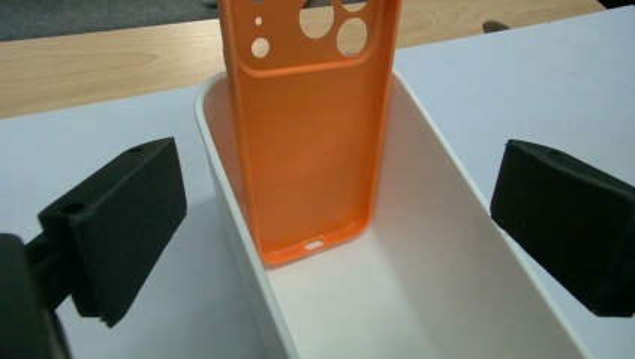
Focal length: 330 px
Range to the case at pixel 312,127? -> Its depth is about 6.2 in.
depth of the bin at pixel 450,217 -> Its depth is about 5.8 in.
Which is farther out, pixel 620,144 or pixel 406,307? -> Pixel 620,144 sits farther back.
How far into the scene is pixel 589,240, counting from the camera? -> Roughly 2.6 in from the viewpoint.
